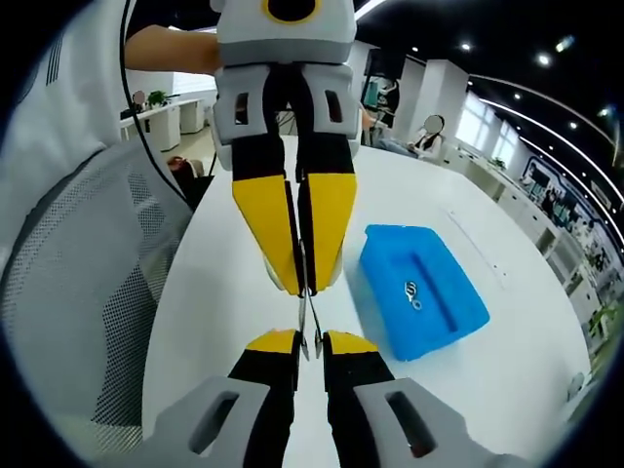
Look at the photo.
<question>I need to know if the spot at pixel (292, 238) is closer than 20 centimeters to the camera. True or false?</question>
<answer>True.</answer>
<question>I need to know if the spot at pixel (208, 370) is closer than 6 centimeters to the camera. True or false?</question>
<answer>False.</answer>
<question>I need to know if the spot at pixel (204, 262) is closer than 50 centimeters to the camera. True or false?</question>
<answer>True.</answer>
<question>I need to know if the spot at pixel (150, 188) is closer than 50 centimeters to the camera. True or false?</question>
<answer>True.</answer>
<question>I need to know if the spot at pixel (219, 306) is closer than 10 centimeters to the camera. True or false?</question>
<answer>False.</answer>
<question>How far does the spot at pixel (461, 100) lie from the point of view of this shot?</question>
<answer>2693 millimeters.</answer>
